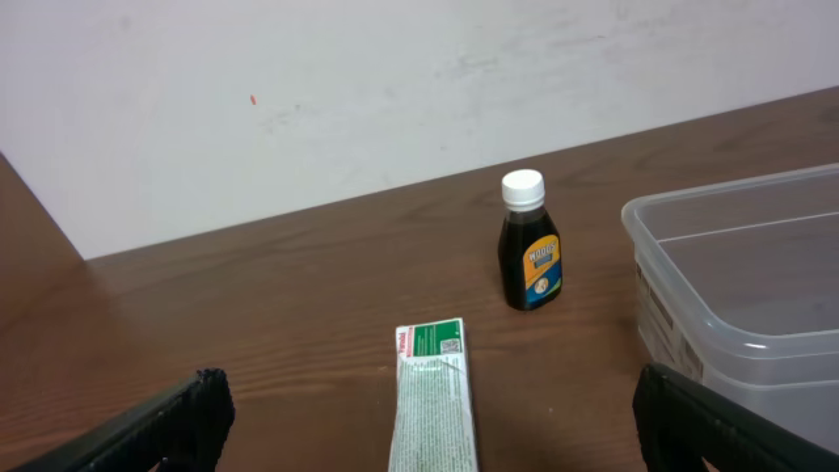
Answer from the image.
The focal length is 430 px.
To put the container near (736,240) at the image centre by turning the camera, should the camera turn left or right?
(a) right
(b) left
(a)
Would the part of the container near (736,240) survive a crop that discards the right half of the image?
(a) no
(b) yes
(a)
